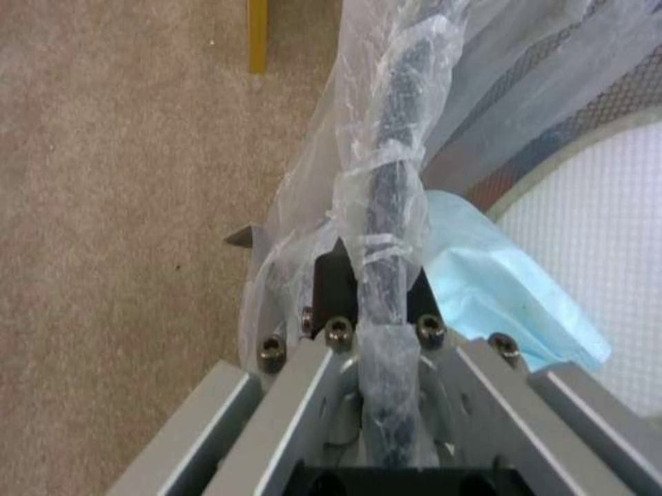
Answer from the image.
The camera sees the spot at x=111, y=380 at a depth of 335 millimetres.
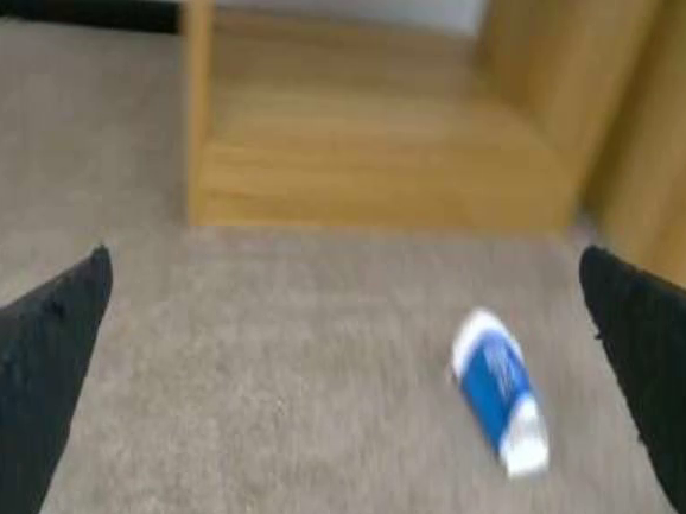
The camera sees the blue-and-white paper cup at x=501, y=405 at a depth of 589 millimetres.
